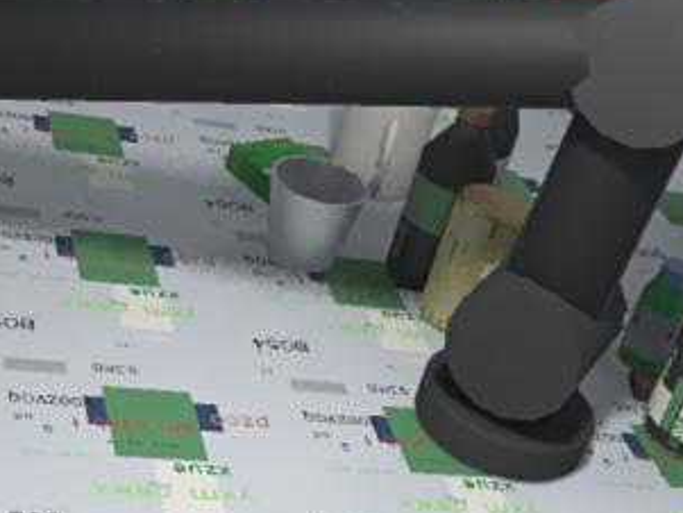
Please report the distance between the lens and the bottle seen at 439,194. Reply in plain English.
The camera is separated from the bottle seen at 439,194 by 136.7 centimeters.

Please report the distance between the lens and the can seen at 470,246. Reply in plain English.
The camera is separated from the can seen at 470,246 by 132.0 centimeters.

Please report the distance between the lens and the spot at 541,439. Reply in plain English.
The camera is separated from the spot at 541,439 by 119.6 centimeters.

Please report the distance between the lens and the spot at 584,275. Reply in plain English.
The camera is separated from the spot at 584,275 by 114.2 centimeters.

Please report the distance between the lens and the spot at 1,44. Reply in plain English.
The camera is separated from the spot at 1,44 by 109.5 centimeters.

